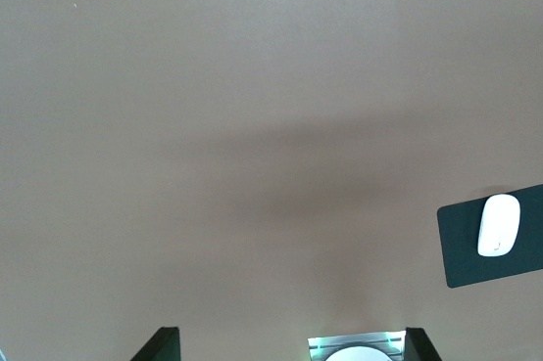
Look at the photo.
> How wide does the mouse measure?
61 millimeters, roughly.
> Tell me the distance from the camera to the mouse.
It's 589 millimeters away.
